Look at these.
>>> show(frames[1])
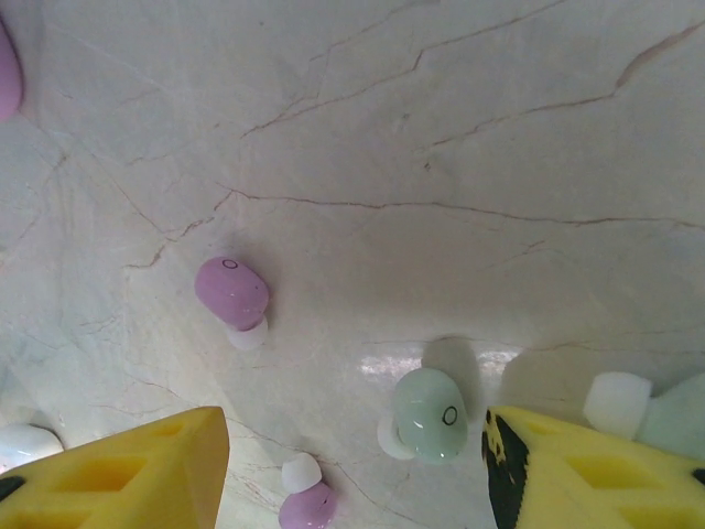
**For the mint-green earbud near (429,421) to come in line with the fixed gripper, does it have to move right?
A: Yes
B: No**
B

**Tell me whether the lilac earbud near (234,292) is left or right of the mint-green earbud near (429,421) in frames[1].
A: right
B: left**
B

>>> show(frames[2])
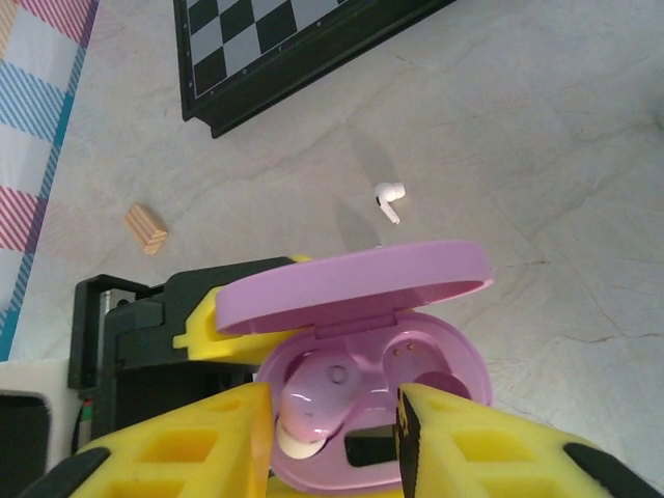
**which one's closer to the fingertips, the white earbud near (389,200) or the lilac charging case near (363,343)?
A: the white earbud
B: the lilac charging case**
B

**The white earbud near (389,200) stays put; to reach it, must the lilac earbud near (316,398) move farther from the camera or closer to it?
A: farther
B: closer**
A

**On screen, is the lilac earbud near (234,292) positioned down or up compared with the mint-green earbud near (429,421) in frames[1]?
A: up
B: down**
A

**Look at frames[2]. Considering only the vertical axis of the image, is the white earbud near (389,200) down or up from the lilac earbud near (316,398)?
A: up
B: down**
A

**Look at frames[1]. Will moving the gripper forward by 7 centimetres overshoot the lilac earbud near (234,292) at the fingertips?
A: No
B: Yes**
B

